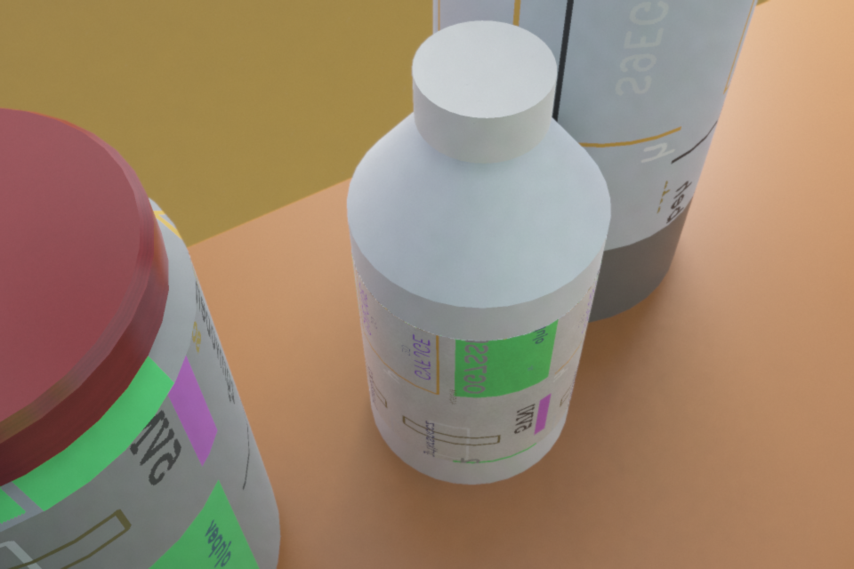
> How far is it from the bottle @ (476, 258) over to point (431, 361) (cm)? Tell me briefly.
Roughly 3.8 cm.
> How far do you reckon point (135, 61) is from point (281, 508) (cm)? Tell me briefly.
Around 164.9 cm, point to point.
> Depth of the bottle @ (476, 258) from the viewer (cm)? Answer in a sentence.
Its depth is about 20.7 cm.
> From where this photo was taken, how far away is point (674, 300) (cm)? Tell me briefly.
32.6 cm from the camera.
